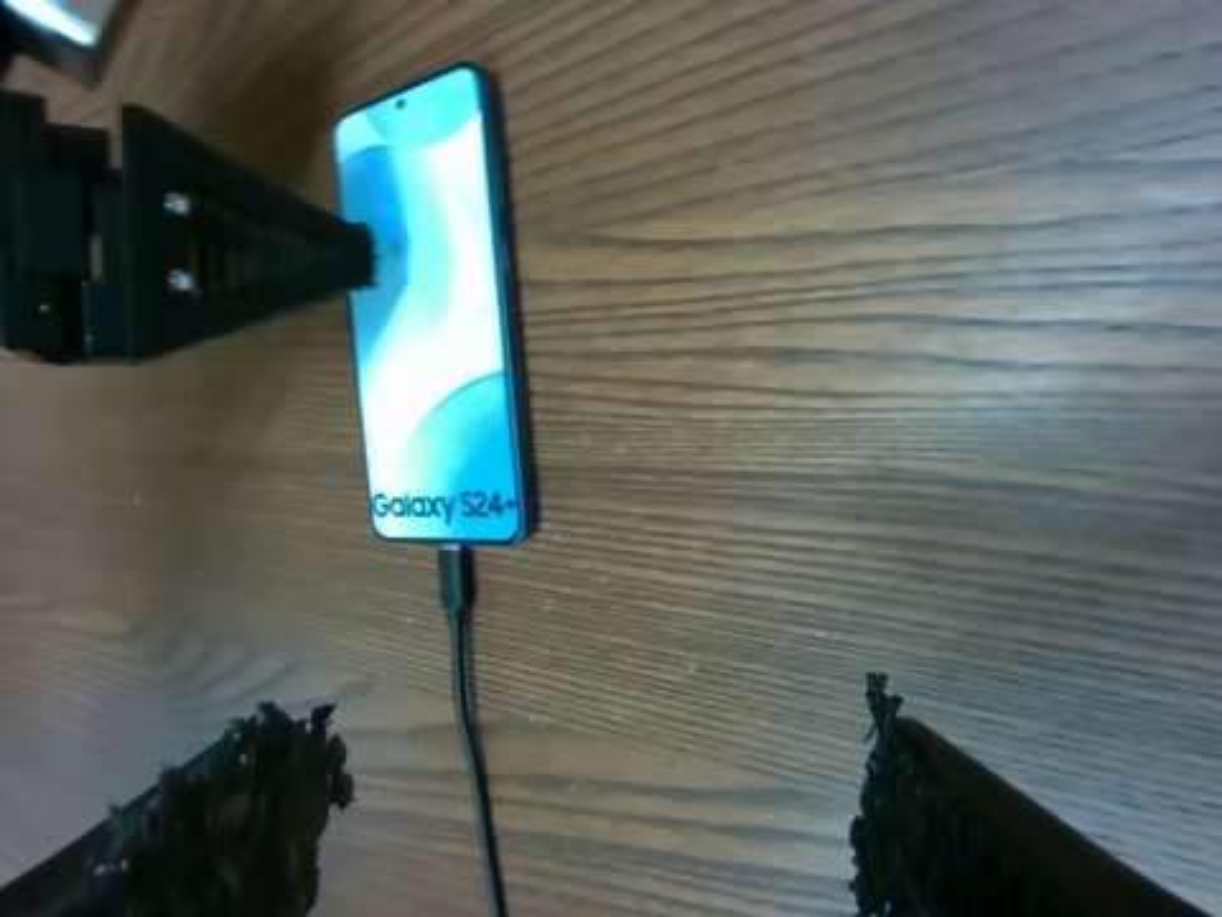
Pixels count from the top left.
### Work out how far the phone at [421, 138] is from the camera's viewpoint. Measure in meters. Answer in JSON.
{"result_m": 0.277}

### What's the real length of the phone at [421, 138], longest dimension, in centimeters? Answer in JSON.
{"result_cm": 15.5}

